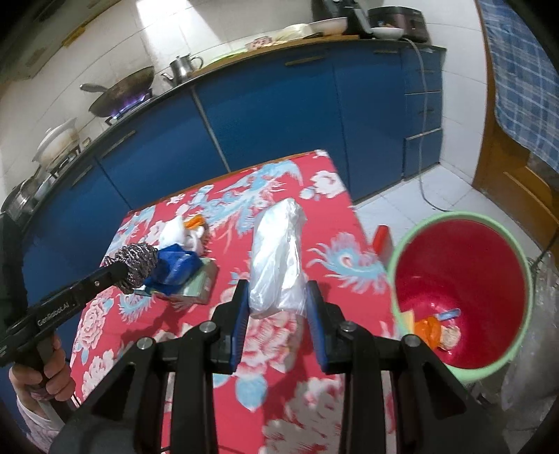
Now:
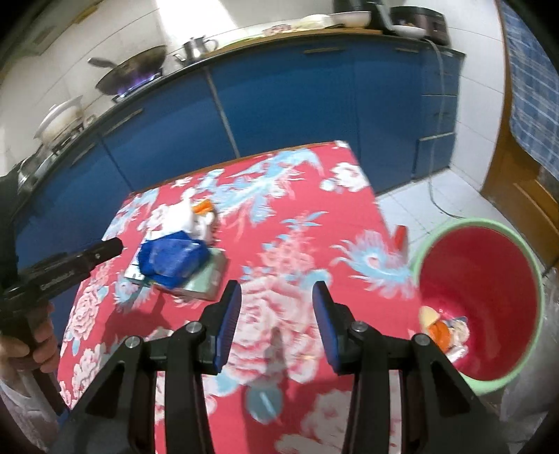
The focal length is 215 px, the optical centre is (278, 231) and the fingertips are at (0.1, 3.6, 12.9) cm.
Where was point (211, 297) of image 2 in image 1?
[203, 301]
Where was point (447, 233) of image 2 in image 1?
[424, 228]
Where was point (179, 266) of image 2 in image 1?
[175, 275]
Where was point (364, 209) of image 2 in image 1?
[340, 213]
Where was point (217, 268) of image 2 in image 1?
[208, 275]
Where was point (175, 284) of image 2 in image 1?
[172, 291]
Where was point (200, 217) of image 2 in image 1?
[192, 231]
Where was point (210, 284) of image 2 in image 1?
[202, 289]
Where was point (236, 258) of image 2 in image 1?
[225, 265]
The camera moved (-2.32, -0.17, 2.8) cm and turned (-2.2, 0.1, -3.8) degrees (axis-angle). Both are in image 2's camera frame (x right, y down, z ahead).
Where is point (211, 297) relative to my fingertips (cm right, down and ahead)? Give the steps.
Match in image 1: (203, 301)
Lens distortion: too large to triangulate
Estimated depth ≈ 21.3 cm
Right of the camera ≈ -7.1 cm
Down from the camera ≈ 7.1 cm
From the fingertips = (right, down, depth) - fingertips = (-7.1, 7.1, 21.3) - (0.1, 3.6, 12.9) = (-7.2, 3.5, 8.4) cm
Would closing now pinch that exact spot? no
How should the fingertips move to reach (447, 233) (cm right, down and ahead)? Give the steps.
Match in image 1: (424, 228)
Lens distortion: too large to triangulate
Estimated depth ≈ 23.7 cm
Right of the camera ≈ 24.1 cm
Down from the camera ≈ 0.3 cm
From the fingertips = (right, down, depth) - fingertips = (24.1, 0.3, 23.7) - (0.1, 3.6, 12.9) = (24.0, -3.3, 10.8) cm
Would closing now pinch that exact spot? no
